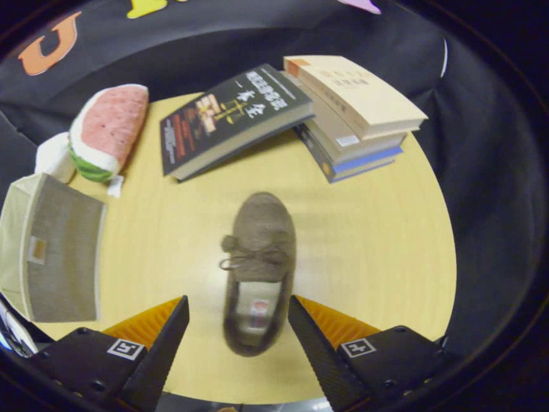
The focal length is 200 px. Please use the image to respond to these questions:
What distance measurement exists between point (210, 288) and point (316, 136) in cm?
31.0

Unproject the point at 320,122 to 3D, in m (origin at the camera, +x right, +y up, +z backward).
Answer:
(0.074, 0.143, -0.279)

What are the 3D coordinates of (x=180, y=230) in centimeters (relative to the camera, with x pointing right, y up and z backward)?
(-14.7, -4.5, -29.6)

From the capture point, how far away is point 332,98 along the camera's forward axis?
0.274 meters

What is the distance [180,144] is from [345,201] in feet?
0.967

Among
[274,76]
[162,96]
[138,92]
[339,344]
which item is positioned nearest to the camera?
[339,344]

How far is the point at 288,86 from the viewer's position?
269 mm

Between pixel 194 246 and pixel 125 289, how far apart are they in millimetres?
163

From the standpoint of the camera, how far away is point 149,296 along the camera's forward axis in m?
0.249

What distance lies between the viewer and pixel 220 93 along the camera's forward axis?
315 mm

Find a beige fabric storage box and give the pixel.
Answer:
(49, 248)

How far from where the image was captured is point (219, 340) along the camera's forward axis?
0.747 feet

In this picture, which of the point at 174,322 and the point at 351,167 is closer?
the point at 174,322

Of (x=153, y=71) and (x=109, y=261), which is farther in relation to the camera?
(x=153, y=71)

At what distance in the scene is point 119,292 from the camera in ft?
0.801

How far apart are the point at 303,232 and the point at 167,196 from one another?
0.239m

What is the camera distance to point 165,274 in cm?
26.7

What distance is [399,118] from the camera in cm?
23.7

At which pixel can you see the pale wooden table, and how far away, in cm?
(371,233), 29.8 cm
